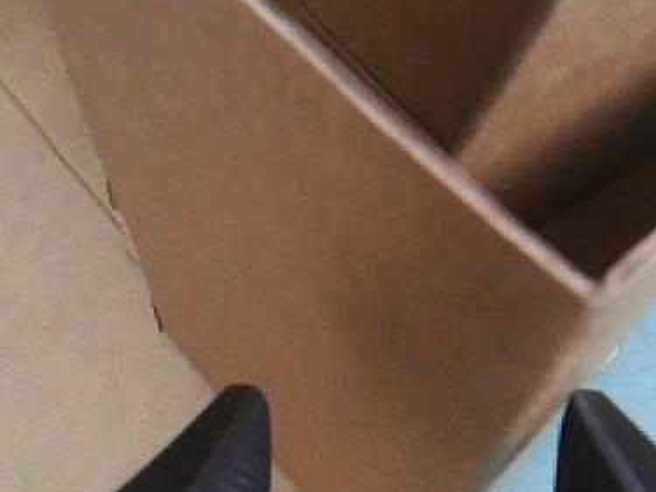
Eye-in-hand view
Operator: In this photo, does pixel 53,144 lie less than 71 centimetres from the point the shot was taken from? Reply YES or NO.
Robot: YES.
Operator: From this vantage point, how far off is pixel 214,412, in centimeters?
Robot: 11.0
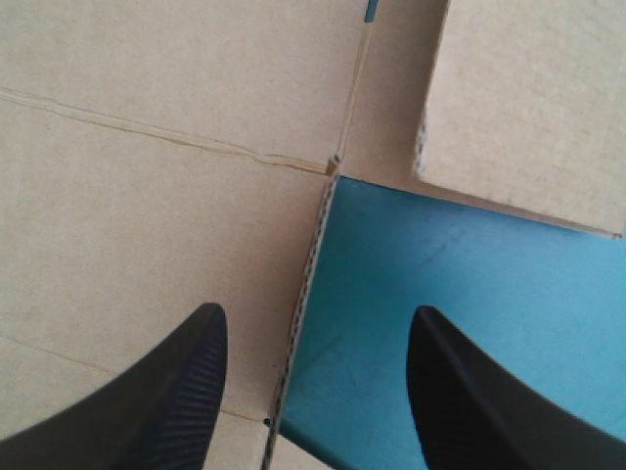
Operator: In this photo, does pixel 238,304 lie less than 10 centimetres from the point the shot was taken from? Reply YES or NO.
Robot: NO.
Operator: From this vantage point, how far off is pixel 241,440, in centimeters?
Robot: 19.5
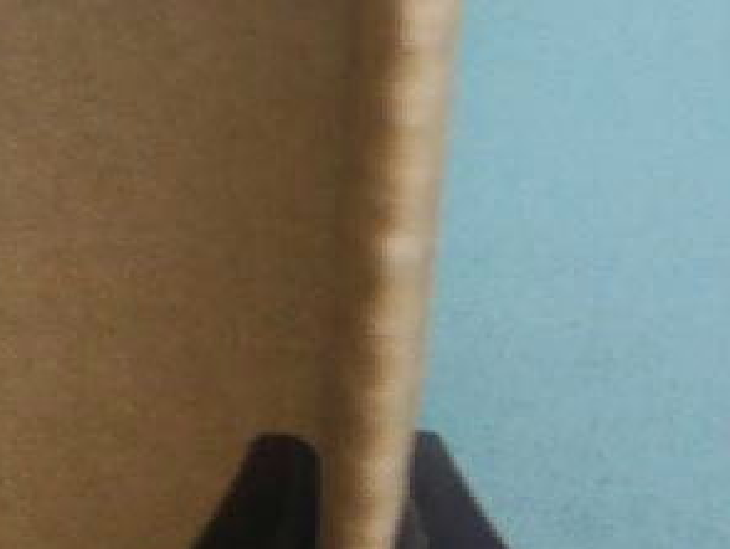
Operator: In this photo, does pixel 711,202 lie less than 71 centimetres from the point the shot was taken from? Reply YES or NO.
Robot: YES.
Operator: From this vantage point, how far off is pixel 162,247, in centimeters?
Robot: 18.5
